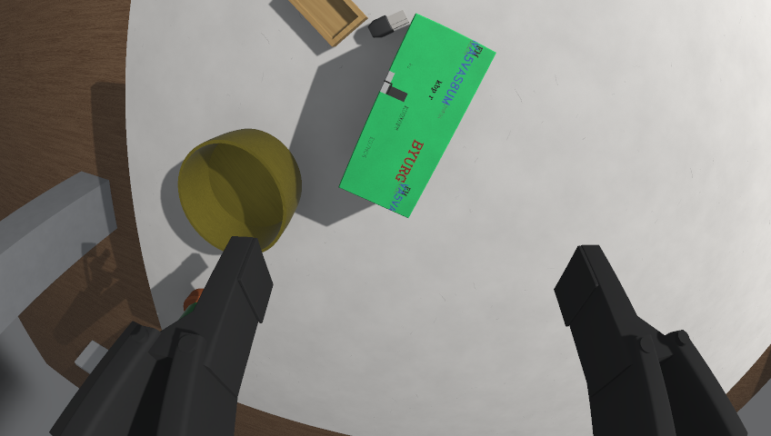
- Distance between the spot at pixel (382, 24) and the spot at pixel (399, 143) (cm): 10.4 cm
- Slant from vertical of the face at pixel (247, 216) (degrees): 90°
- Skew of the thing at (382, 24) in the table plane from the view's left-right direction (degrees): 25°
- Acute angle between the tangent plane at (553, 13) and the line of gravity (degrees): 90°
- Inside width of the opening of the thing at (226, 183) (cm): 11.2 cm
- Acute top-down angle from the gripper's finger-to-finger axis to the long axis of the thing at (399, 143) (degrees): 67°
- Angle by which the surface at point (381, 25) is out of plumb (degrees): 89°
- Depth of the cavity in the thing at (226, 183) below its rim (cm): 4.9 cm
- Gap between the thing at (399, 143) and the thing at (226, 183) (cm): 5.2 cm
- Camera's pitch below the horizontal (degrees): 62°
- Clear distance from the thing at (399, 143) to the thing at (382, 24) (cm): 0.5 cm
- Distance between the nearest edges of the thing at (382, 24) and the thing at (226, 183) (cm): 13.1 cm
